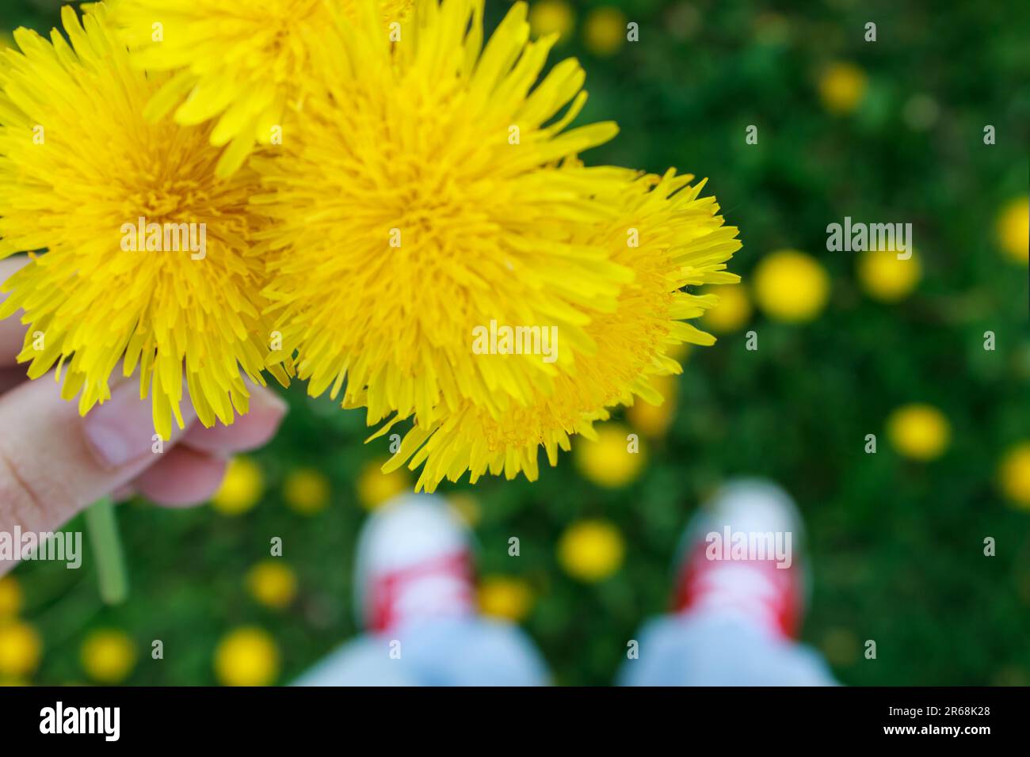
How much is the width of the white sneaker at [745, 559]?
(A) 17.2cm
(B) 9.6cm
B

